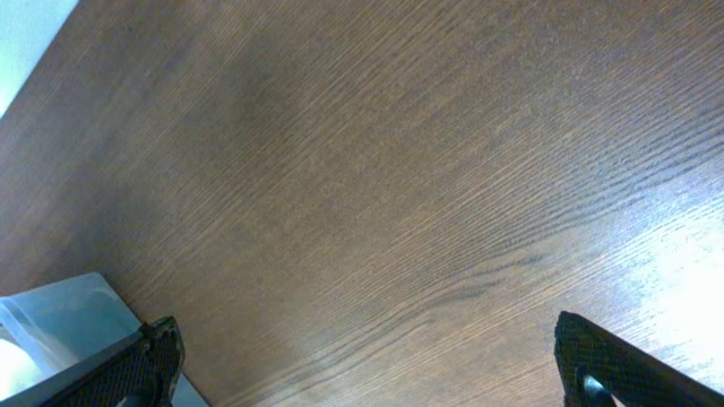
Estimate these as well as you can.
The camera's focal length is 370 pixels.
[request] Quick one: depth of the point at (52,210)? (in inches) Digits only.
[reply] 15.5
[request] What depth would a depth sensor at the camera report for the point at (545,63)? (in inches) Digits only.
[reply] 9.8
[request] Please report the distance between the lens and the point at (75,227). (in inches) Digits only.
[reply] 15.3
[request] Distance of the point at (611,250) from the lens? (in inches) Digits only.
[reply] 10.1
